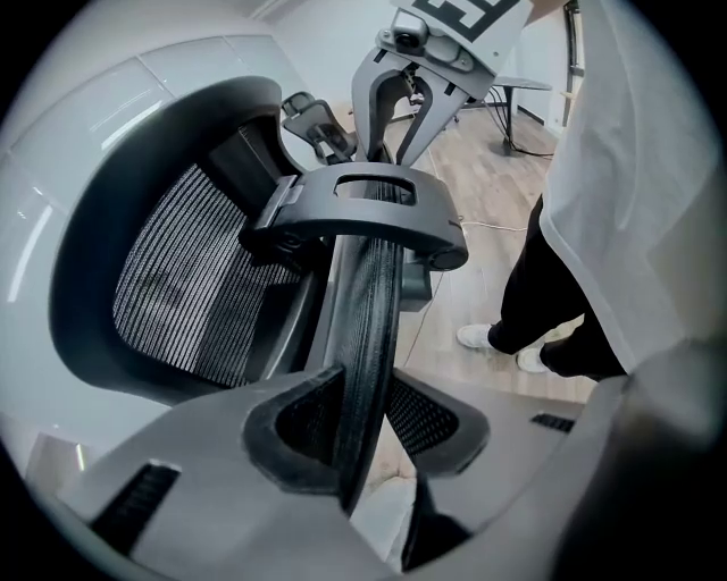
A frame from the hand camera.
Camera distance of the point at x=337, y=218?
The point at x=337, y=218 is at a depth of 3.7 inches.
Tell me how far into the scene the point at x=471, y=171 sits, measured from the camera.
The distance from the camera to the point at x=471, y=171 is 46.7 inches.
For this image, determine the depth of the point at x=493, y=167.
The depth of the point at x=493, y=167 is 44.0 inches.
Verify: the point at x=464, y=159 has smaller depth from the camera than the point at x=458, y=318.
no
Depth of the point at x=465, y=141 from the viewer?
The estimated depth of the point at x=465, y=141 from the camera is 55.6 inches.
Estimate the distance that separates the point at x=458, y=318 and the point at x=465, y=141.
The point at x=465, y=141 lies at a distance from the point at x=458, y=318 of about 80.0 inches.
